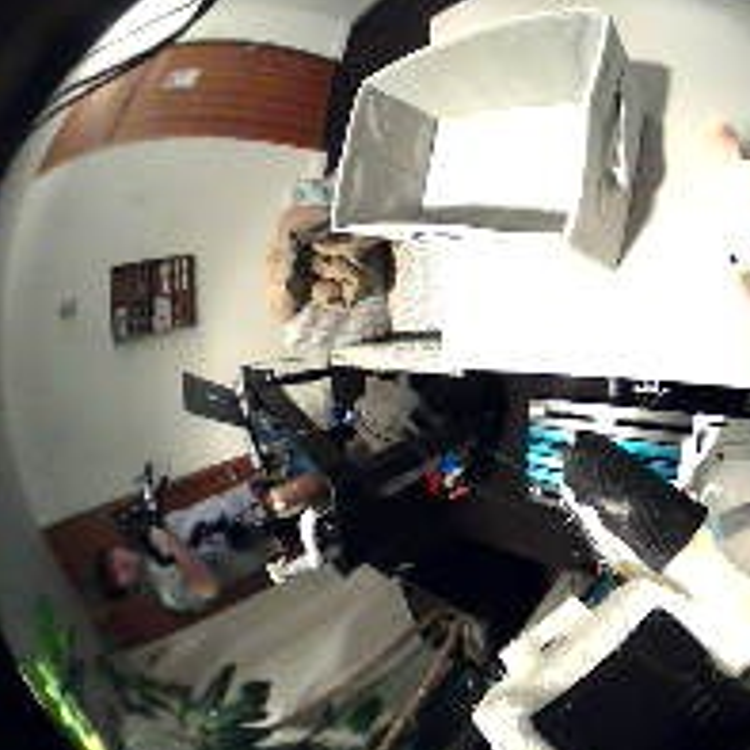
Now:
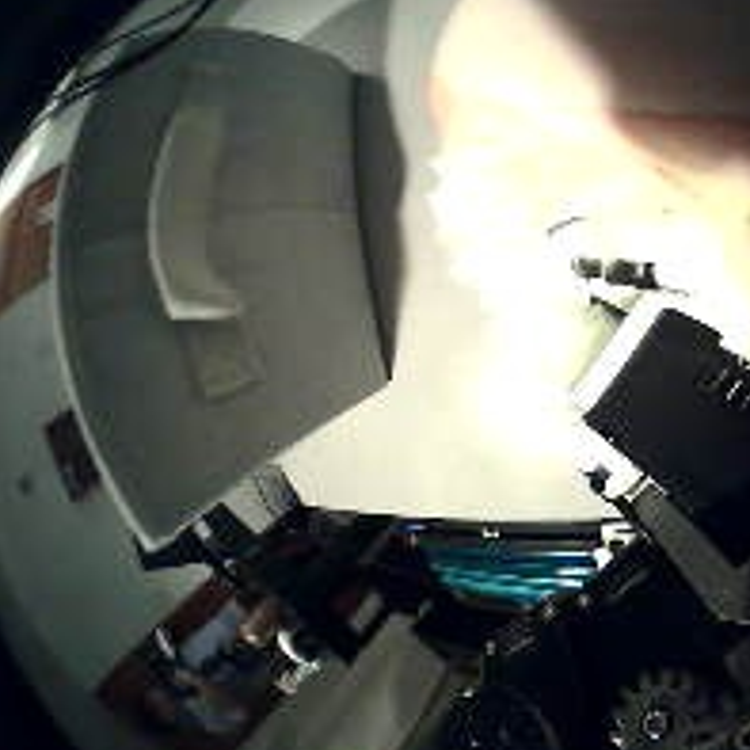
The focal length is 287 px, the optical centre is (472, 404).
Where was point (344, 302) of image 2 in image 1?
[624, 216]
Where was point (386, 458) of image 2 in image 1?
[580, 324]
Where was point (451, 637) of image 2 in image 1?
[438, 591]
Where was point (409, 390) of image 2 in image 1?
[626, 280]
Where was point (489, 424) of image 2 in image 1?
[670, 310]
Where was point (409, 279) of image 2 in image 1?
[651, 224]
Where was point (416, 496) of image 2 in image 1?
[590, 356]
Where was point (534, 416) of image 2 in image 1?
[697, 311]
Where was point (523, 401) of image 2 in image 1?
[693, 301]
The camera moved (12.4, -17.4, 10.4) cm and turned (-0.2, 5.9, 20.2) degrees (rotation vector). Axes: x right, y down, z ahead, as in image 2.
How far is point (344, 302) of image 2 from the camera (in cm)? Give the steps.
In image 1: (624, 216)
Lens distortion: too large to triangulate
Estimated depth ~ 14.4 cm
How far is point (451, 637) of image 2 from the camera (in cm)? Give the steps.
In image 1: (438, 591)
Lens distortion: too large to triangulate
Estimated depth ~ 109.2 cm
